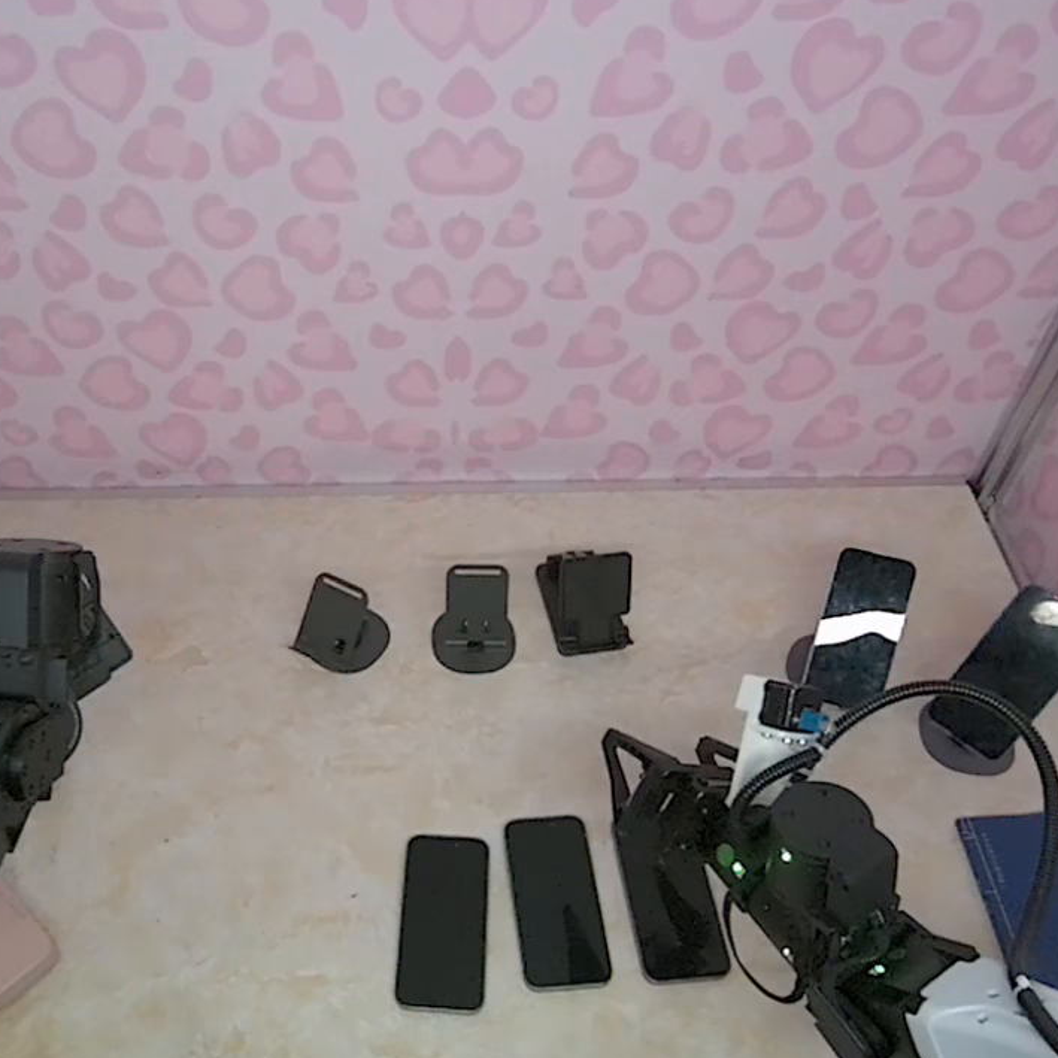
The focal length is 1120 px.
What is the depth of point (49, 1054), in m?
0.85
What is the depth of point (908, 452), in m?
1.25
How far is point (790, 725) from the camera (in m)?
0.73
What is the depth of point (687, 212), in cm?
101.9
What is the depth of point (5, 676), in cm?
58.0
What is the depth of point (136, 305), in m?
1.08
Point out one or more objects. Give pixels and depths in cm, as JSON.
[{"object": "black phone", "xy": [558, 894], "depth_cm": 92.9}, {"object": "round stand", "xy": [473, 634], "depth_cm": 105.5}, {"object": "round stand", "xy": [337, 627], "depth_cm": 104.9}, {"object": "black phone", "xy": [445, 922], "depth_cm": 91.2}, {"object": "black phone", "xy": [1025, 657], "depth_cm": 94.2}, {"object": "round stand", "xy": [951, 749], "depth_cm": 102.6}]
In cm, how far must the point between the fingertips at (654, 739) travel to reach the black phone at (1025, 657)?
35.0
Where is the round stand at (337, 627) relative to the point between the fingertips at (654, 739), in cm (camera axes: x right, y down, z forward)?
-25.3, -7.8, 19.5
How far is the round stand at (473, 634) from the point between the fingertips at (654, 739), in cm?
24.8
